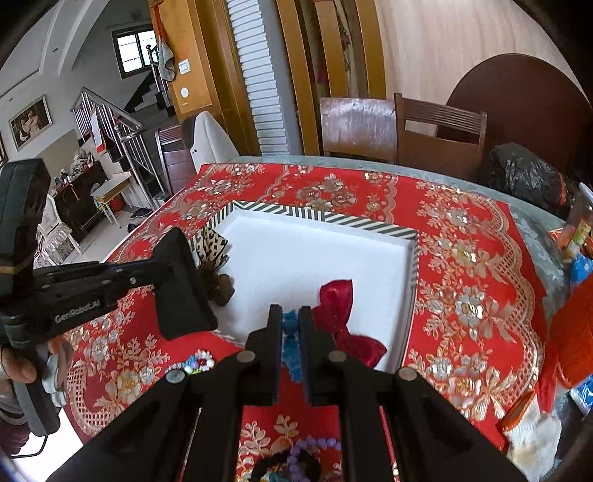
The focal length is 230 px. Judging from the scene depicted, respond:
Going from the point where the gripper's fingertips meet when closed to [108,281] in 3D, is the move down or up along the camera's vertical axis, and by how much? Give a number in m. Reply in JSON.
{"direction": "up", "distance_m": 0.019}

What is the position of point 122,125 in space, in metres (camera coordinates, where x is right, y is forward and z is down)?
(-1.657, 1.566, -1.296)

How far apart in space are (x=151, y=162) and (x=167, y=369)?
7.793ft

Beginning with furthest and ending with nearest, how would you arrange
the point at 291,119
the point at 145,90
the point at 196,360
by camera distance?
the point at 145,90 > the point at 291,119 > the point at 196,360

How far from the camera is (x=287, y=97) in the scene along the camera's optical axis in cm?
98.8

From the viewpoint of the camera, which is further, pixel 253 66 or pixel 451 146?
pixel 253 66

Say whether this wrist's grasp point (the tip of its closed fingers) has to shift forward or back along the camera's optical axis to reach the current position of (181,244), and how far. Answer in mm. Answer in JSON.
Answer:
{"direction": "forward", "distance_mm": 72}

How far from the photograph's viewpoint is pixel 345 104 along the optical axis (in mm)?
795

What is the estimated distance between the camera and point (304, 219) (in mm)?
368

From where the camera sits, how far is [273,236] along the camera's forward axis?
1.221 feet

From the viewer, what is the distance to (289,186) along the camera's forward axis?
1.631ft

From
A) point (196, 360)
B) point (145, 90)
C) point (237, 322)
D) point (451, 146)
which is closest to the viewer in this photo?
point (196, 360)

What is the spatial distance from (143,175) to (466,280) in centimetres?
270.5

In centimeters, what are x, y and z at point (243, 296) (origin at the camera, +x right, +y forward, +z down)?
(-5.8, 29.7, 5.7)

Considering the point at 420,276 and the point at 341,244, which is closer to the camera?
the point at 420,276

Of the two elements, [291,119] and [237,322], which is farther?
[291,119]

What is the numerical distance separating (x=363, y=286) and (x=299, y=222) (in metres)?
0.16

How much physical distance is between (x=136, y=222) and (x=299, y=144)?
2041 millimetres

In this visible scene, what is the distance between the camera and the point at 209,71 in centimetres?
83.7

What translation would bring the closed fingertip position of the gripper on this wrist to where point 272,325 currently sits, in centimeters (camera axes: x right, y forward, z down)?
(-0.7, -3.0, -0.4)

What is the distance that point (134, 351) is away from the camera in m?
0.25

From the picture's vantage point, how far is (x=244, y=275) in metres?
0.32

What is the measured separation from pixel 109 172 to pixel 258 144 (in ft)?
8.83

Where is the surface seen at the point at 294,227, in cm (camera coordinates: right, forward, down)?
(1.4, 37.8, -4.3)

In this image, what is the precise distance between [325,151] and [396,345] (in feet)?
3.18

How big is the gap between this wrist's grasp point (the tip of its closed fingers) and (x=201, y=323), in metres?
0.10

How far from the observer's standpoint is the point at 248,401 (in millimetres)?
66
